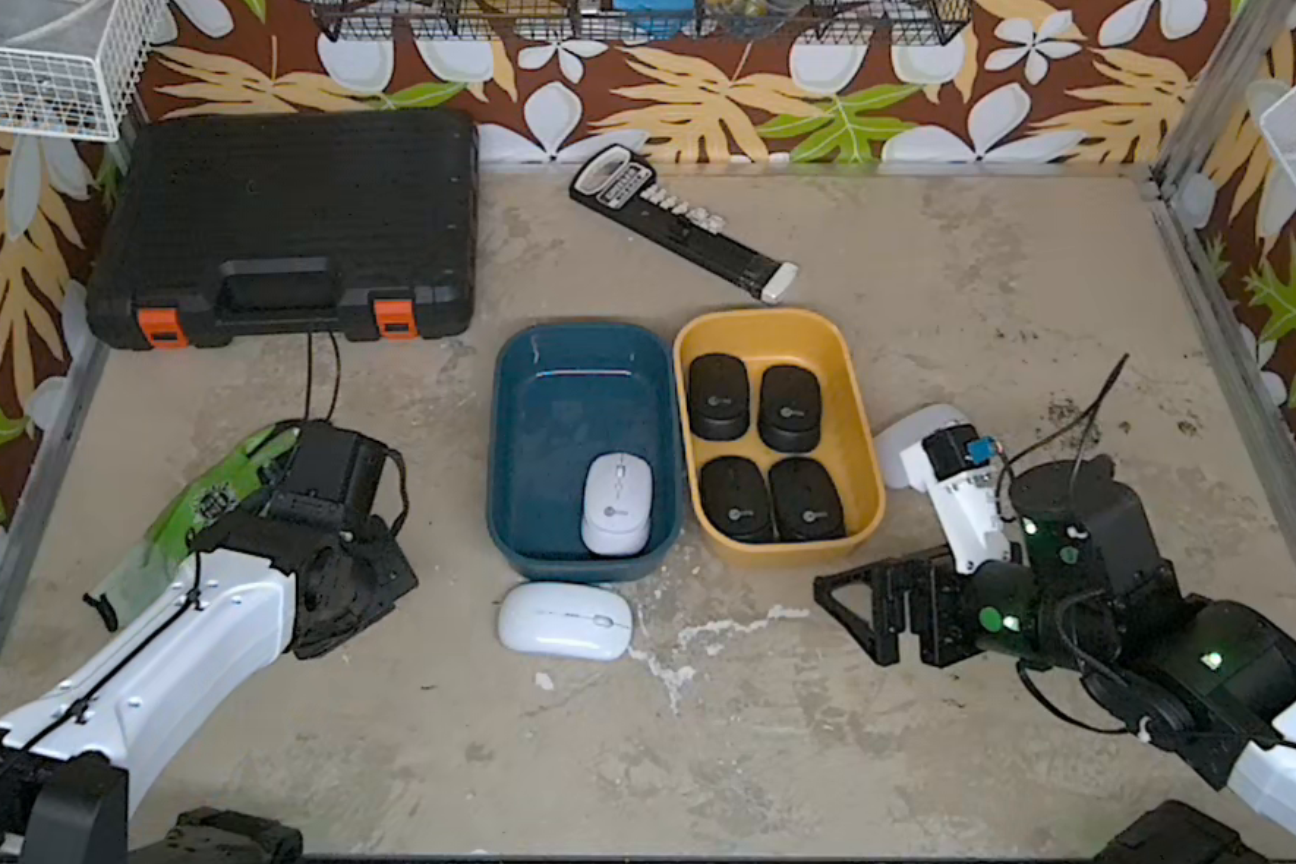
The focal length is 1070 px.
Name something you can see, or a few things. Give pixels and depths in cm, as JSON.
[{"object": "black mouse", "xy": [804, 507], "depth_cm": 92.7}, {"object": "teal plastic storage box", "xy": [564, 396], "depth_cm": 102.0}, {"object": "black mouse in yellow box", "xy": [732, 489], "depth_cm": 95.2}, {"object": "black mouse", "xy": [791, 396], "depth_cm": 101.5}, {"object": "yellow plastic storage box", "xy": [820, 341], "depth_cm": 101.1}, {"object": "black mouse", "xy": [718, 387], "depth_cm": 102.2}]
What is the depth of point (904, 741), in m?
0.842
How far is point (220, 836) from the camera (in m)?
0.657
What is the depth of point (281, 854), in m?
0.664
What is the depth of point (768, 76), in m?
1.167
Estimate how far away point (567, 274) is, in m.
1.140
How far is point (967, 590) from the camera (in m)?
0.683
